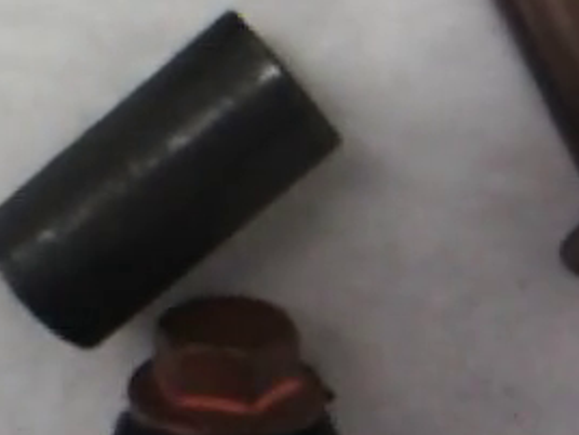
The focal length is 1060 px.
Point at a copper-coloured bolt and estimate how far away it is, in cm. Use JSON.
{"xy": [225, 381], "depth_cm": 10.2}
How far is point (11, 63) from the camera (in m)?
0.116
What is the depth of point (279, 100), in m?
0.098
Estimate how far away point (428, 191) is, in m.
0.117
